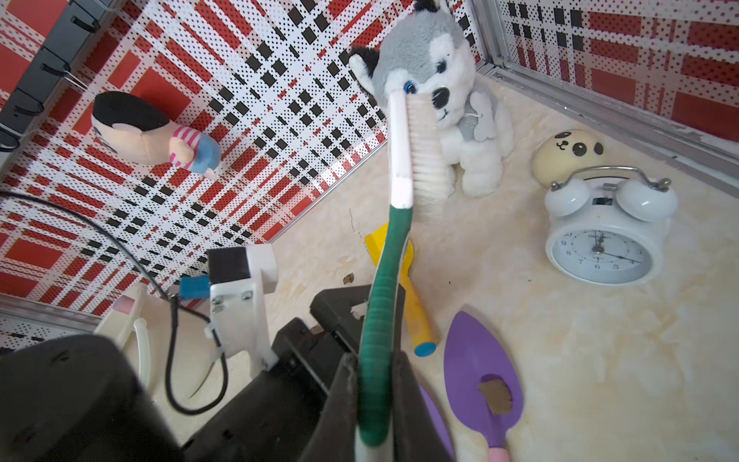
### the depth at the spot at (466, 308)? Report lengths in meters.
0.307

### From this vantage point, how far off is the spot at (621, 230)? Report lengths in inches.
7.4

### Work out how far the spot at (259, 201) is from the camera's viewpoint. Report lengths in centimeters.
67.2

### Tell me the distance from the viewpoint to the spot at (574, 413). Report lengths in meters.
0.215

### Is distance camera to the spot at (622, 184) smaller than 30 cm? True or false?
true

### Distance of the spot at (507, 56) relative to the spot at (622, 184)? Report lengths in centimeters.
46.0

